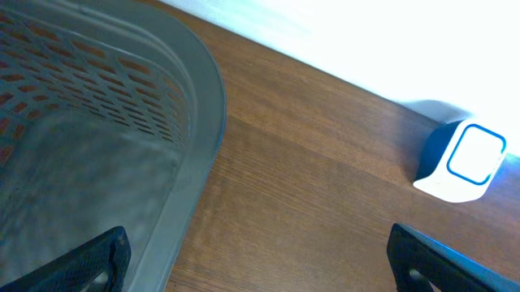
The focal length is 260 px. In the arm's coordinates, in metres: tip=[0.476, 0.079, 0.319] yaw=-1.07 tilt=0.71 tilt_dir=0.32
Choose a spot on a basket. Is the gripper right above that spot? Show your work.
Basket: pixel (199, 96)
Where the gripper would land: (229, 217)
Offset right in the picture ≈ -0.029 m
Offset up in the picture ≈ 0.078 m
Picture right, in the arm's axes = (cos(yaw), sin(yaw)) = (cos(-1.07), sin(-1.07)) = (0.480, -0.877)
Picture up, in the arm's axes = (-sin(yaw), cos(yaw)) = (0.877, 0.480)
Move = offset right * picture right + offset up * picture up = -0.029 * (0.480, -0.877) + 0.078 * (0.877, 0.480) = (0.054, 0.063) m
New position = tip + move = (0.476, 0.079) + (0.054, 0.063) = (0.530, 0.142) m
Distance to move = sqrt(0.054^2 + 0.063^2) = 0.083 m
Lined up (within 0.02 m)? 0.083 >= 0.02, so no
